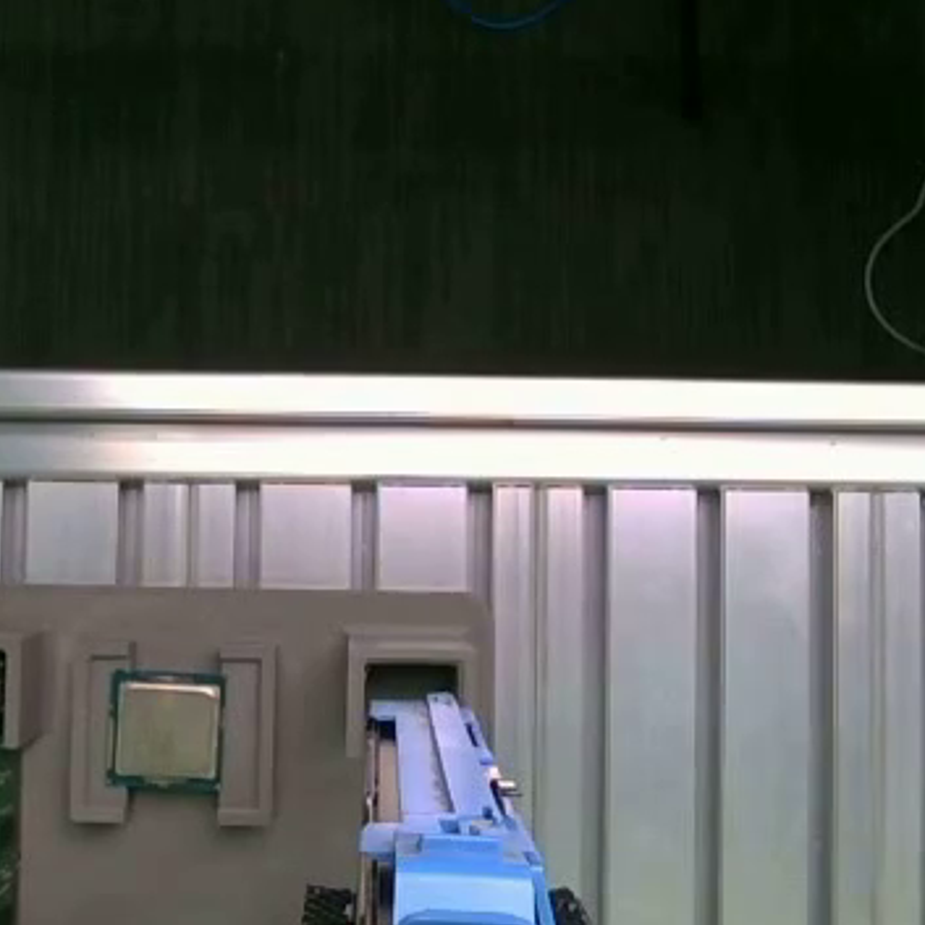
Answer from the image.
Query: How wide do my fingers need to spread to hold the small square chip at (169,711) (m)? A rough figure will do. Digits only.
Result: 0.03
